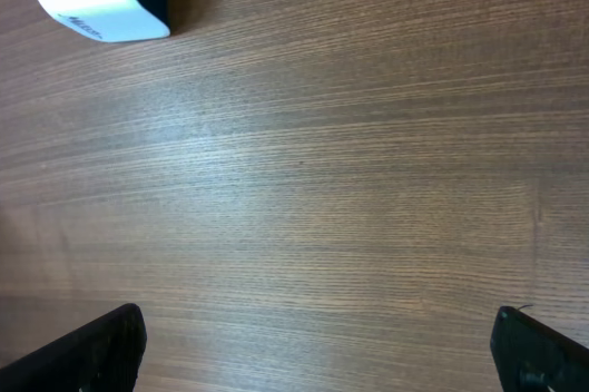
Q: Is the white scanner at <115, 17> located on the left relative to the gripper in this image?
A. No
B. Yes
A: B
Q: Going 0.6 metres along the direction the fingers point: short of the white scanner at <115, 17> still?
A. Yes
B. No
A: B
